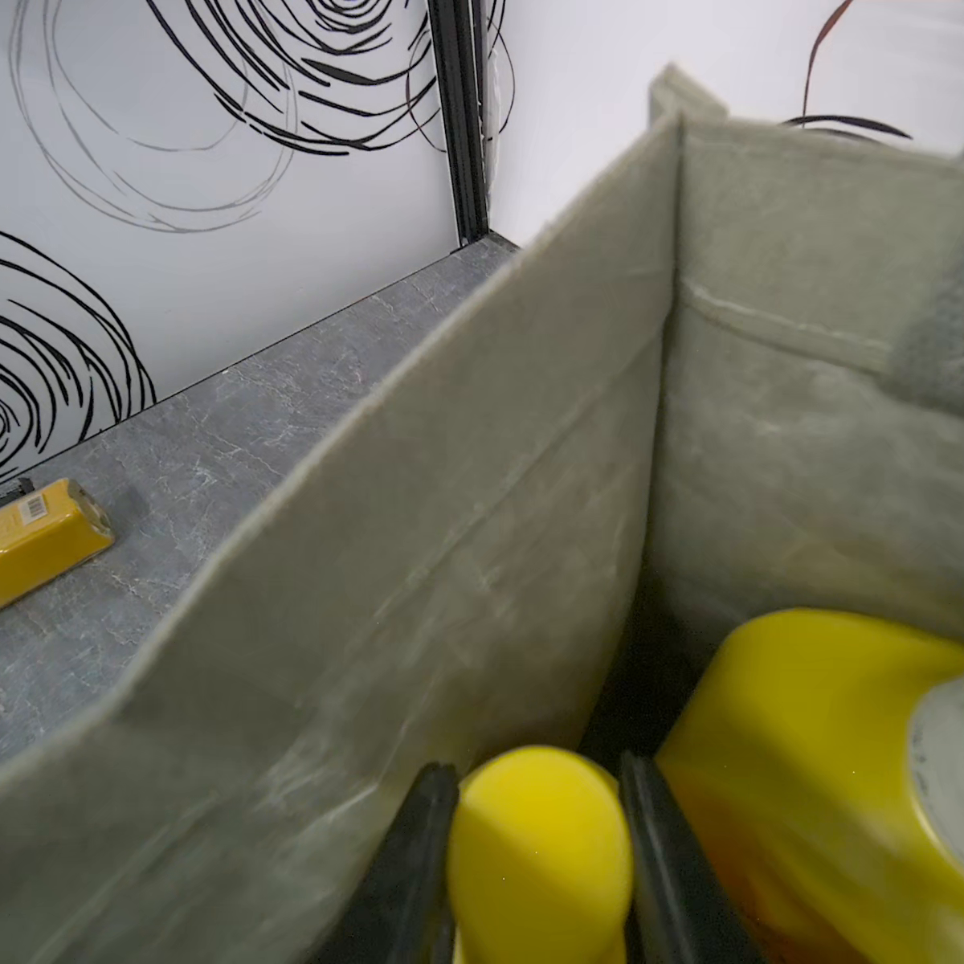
Aiming the tool tip at the big yellow pump bottle near (822, 794) without moving forward requires 5.6 cm right and 1.2 cm down.
Measured along the approach axis, the fingertips are short of the big yellow pump bottle near (822, 794) by 0.7 cm.
The distance from the fingertips to the small bottle near (538, 842) is 2.3 cm.
